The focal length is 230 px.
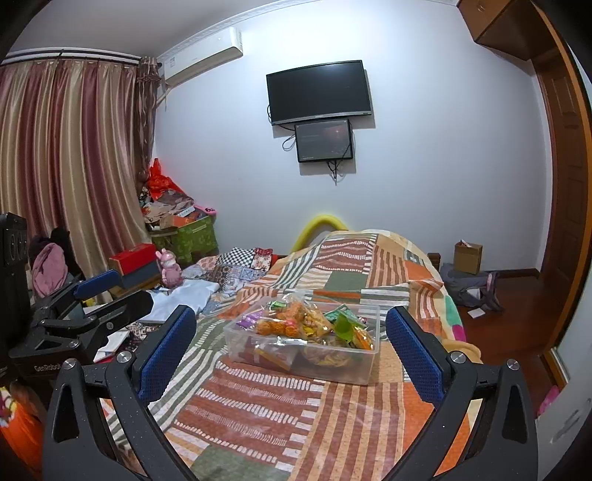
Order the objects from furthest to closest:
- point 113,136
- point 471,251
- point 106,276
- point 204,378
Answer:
point 113,136 → point 471,251 → point 204,378 → point 106,276

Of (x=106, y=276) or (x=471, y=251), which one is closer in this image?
(x=106, y=276)

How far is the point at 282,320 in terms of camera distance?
34.6 centimetres

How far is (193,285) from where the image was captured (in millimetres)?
1063

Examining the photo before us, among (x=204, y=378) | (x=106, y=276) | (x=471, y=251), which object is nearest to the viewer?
(x=106, y=276)

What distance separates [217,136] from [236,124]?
0.701 ft

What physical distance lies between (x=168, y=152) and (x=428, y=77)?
2404 mm

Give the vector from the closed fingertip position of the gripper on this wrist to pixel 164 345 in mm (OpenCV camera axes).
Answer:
(-51, 3, -55)

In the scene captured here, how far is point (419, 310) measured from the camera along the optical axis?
0.477 metres

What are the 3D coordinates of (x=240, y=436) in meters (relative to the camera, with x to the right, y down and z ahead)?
(-0.065, 0.253, 0.220)

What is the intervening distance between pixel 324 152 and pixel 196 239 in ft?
3.909

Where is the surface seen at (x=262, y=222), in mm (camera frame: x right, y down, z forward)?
(-224, -190, 1887)

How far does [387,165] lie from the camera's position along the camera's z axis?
143.6 cm

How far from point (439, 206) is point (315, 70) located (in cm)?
133.5

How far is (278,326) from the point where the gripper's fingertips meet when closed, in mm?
231

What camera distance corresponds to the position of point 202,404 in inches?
10.81

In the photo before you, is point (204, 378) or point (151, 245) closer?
point (204, 378)

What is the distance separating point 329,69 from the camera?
124.3 centimetres

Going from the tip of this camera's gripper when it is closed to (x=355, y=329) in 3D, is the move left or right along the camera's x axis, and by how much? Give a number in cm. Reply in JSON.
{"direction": "right", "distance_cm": 9.9}

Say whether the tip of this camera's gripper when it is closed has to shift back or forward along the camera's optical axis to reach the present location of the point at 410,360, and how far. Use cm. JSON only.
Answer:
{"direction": "back", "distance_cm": 4.9}

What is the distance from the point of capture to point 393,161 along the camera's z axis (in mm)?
1411

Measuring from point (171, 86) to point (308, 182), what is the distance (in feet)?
5.800

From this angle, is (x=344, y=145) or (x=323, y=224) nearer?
(x=344, y=145)

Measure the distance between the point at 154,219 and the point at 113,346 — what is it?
1.322 m

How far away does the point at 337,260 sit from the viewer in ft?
2.370

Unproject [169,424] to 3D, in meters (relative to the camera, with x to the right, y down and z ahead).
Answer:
(-0.179, 0.267, 0.226)

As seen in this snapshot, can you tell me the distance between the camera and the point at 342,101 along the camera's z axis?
4.301 ft
